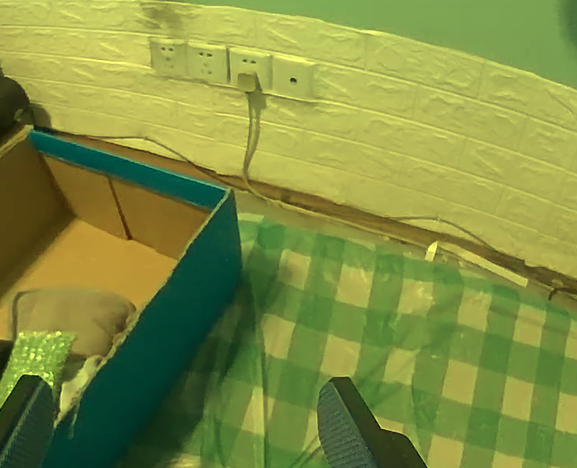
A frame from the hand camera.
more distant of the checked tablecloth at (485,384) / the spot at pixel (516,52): spot at pixel (516,52)
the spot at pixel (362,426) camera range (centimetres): 10
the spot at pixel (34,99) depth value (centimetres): 113
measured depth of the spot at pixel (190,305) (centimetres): 34
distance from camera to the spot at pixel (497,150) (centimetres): 82
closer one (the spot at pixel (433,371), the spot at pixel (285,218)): spot at pixel (433,371)
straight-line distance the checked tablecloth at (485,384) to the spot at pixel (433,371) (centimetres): 5
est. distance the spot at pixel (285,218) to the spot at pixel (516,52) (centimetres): 58
